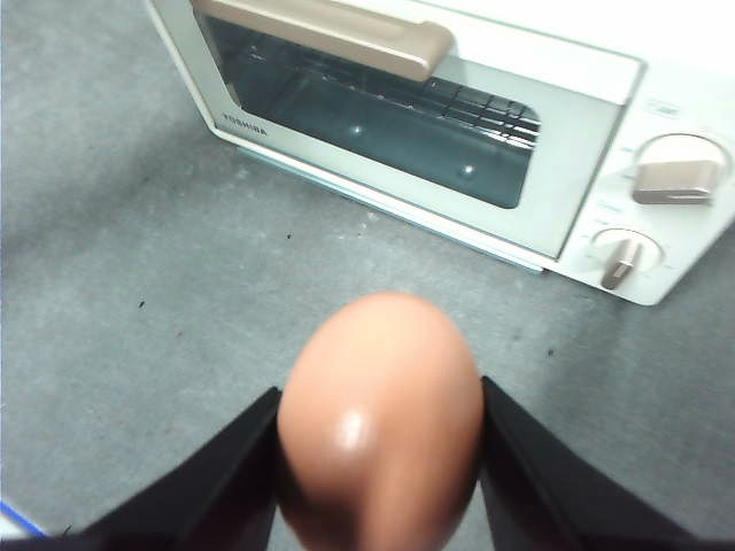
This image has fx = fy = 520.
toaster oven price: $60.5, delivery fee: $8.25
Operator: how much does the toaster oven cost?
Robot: the toaster oven costs $60.5.
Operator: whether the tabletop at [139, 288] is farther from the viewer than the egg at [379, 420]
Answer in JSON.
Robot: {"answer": true}
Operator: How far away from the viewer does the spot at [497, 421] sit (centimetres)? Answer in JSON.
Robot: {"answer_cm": 10}
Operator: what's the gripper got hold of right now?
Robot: a brown egg
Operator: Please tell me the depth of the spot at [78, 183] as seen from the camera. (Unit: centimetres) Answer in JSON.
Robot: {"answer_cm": 46}
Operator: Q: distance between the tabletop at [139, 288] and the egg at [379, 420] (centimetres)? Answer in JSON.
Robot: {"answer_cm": 37}
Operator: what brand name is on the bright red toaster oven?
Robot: the toaster oven is actually white, and the name on it is toshiba.
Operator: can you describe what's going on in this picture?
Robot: a brown egg is held between two dark gripper fingers above a speckled grey surface. behind it is a white toshiba toaster oven with its door closed and two knobs on the right. a bit of something white with a blue edge shows in the bottom left corner.
